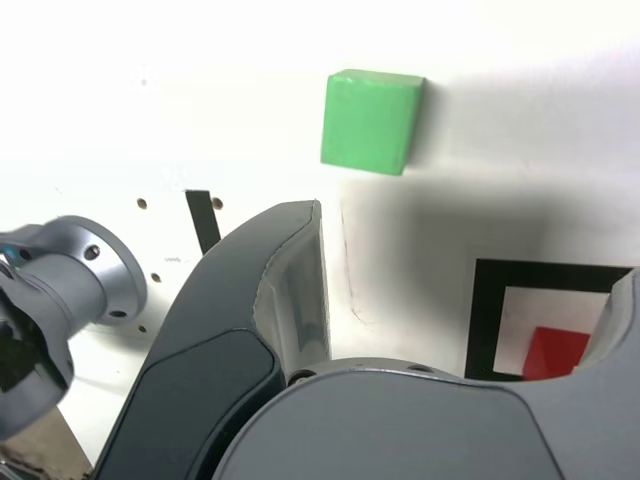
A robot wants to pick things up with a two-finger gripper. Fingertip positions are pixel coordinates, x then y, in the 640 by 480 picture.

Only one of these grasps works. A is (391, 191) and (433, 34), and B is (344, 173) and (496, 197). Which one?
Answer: A

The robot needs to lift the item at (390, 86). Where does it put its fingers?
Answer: [[317, 106], [439, 125]]

